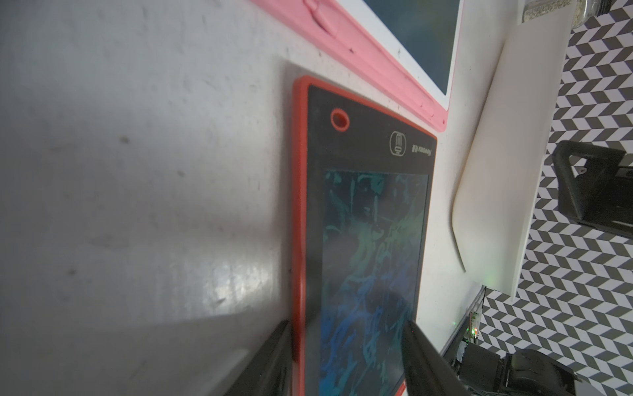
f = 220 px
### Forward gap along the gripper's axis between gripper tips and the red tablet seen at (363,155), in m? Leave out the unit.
0.03

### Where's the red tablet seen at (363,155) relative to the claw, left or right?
right

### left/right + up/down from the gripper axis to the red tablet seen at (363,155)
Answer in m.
0.01 to the right, then 0.06 up

